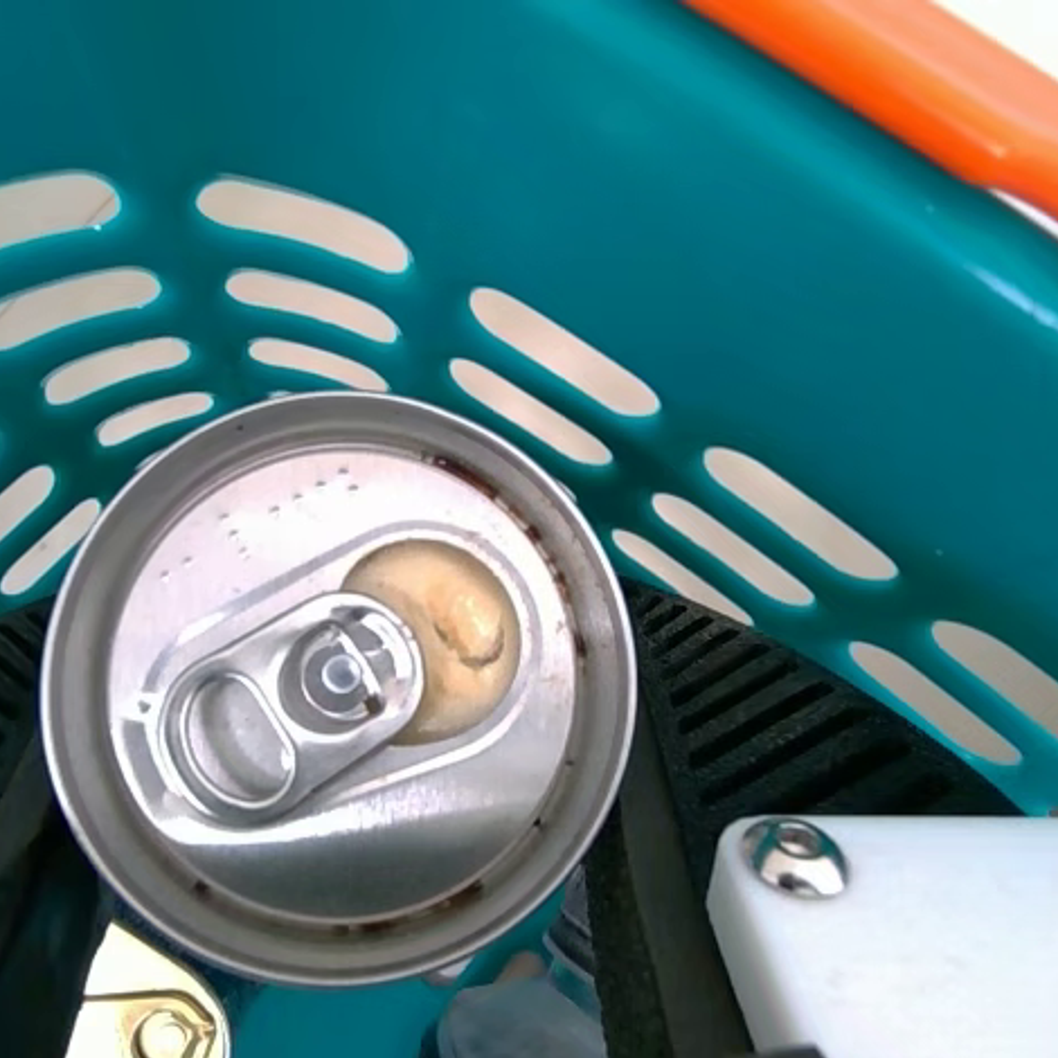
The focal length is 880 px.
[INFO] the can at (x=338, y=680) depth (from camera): 9 centimetres
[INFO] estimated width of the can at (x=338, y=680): 6 centimetres
